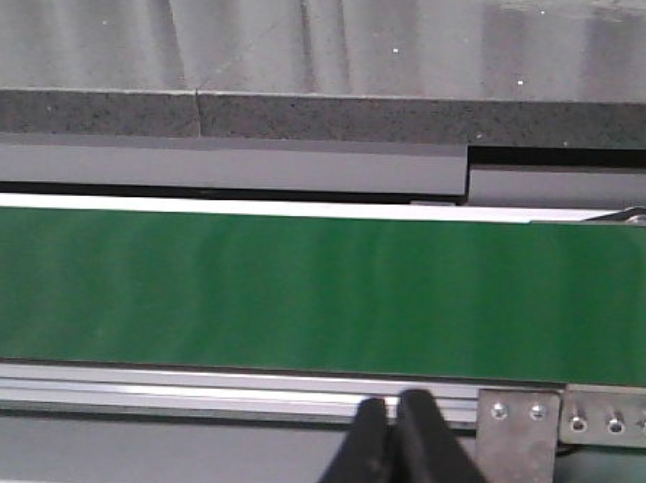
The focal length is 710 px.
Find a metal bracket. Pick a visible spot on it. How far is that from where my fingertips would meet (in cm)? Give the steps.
Where the fingertips would meet: at (403, 447), depth: about 11.7 cm
Metal bracket: at (517, 421), depth: about 29.2 cm
Ahead = object depth - fingertip depth = 29.2 - 11.7 = 17.5 cm
Right of the fingertips: about 4.8 cm
Down from the fingertips: about 3.7 cm
Straight-line distance = sqrt(ahead^2 + right^2 + down^2) = sqrt(17.5^2 + 4.8^2 + 3.7^2) = 18.5 cm
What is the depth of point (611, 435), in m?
0.286
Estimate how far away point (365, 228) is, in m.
0.411
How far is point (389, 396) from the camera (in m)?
0.294
